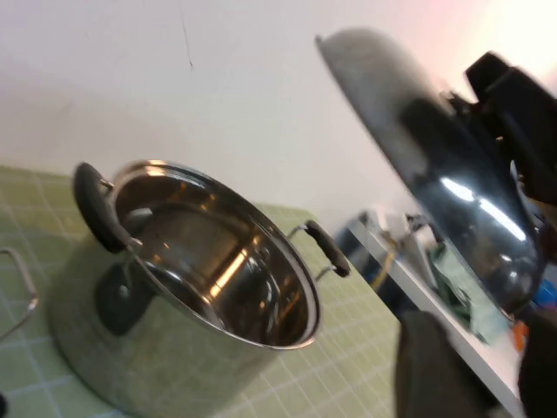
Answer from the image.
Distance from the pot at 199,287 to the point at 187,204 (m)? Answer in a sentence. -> Between the point at 187,204 and the pot at 199,287, the distance is 0.100 m.
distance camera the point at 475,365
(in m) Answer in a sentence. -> Looking through the camera, the point at 475,365 is about 1.060 m away.
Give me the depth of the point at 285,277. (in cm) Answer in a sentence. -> The distance between the lens and the point at 285,277 is 60.0 cm.
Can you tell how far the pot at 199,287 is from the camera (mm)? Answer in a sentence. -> The distance between the lens and the pot at 199,287 is 605 mm.
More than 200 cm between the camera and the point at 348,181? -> Nope.
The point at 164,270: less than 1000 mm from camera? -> Yep.
